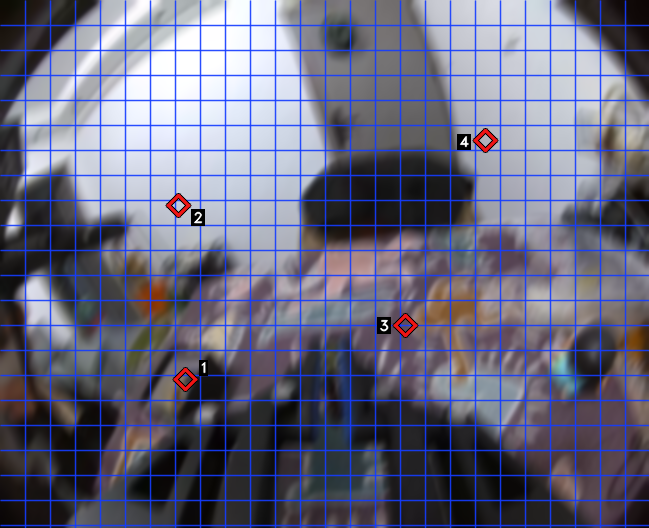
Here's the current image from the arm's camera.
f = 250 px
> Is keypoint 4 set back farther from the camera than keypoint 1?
yes
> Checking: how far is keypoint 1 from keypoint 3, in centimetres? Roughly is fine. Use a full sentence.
The direct distance between keypoint 1 and keypoint 3 works out to 34 cm.
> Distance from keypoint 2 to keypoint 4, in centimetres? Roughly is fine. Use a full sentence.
The 3D distance between keypoint 4 and keypoint 2 comes to 220 cm.
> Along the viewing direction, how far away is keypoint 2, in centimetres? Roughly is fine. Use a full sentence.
The distance from the camera to keypoint 2 is 172 cm.
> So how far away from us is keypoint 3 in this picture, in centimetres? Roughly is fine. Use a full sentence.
From the look of it, keypoint 3 is 34 cm from the camera.
